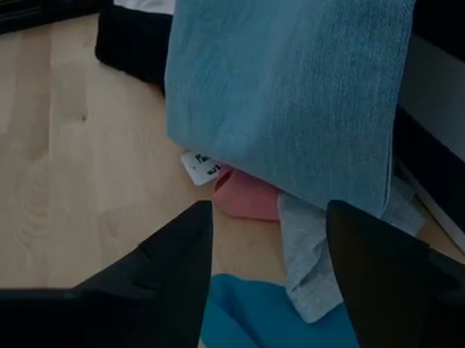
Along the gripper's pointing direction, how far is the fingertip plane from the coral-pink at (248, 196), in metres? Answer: Looks like 0.177 m.
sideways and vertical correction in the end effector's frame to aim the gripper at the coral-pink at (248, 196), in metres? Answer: You'd move 0.001 m to the right and 0.086 m down.
